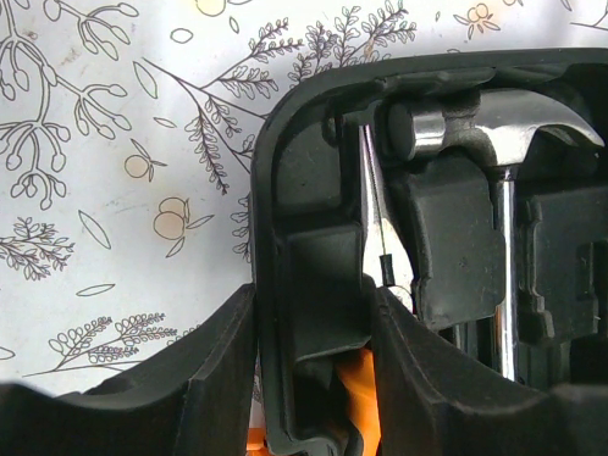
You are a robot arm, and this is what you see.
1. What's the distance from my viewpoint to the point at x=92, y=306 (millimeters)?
148 millimeters.
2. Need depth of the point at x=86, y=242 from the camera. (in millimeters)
145 millimeters.
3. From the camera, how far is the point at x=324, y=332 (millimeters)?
149 millimeters.
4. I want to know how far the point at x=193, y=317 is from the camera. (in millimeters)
157 millimeters.
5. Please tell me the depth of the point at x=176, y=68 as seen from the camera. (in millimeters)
146 millimeters.
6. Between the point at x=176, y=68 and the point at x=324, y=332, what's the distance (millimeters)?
92 millimeters.
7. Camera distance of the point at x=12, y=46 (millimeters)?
134 millimeters.
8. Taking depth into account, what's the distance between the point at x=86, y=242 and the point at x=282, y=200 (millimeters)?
60 millimeters.
